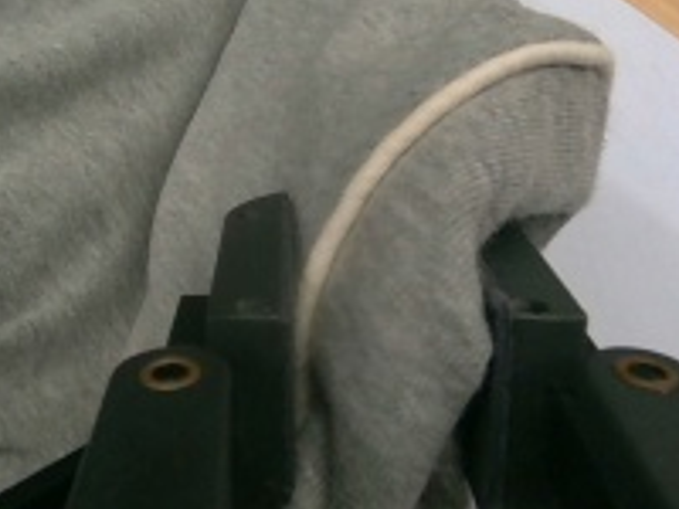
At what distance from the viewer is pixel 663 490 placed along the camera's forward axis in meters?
0.059

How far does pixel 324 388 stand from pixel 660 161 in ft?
0.842

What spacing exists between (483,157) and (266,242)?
0.095 ft

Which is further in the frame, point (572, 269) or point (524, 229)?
point (572, 269)

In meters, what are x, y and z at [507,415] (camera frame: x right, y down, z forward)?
(0.018, 0.017, 0.081)

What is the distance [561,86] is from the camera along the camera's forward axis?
96mm

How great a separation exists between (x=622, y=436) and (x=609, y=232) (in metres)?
0.236

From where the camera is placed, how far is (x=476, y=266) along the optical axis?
8.8 cm

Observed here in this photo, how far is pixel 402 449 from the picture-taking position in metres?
0.085

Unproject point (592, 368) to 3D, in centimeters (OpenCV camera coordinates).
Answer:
(2.5, 1.1, 7.6)

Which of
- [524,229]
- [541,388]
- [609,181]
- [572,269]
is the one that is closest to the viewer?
[541,388]

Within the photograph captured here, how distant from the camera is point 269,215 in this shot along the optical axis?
10.6cm

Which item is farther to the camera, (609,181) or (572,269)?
(609,181)

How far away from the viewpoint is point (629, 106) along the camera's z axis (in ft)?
1.048

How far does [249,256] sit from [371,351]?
19 millimetres

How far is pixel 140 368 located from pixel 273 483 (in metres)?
0.020

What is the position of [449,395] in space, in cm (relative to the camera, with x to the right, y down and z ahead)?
(1.2, 1.6, 8.4)

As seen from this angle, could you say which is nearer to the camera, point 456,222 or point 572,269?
point 456,222

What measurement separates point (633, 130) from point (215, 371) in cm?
28.1

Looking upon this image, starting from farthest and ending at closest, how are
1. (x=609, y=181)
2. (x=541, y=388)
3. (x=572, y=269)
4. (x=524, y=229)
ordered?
(x=609, y=181), (x=572, y=269), (x=524, y=229), (x=541, y=388)

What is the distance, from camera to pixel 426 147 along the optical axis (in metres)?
0.090

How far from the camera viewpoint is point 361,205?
0.302 feet

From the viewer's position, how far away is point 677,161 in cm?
30.6
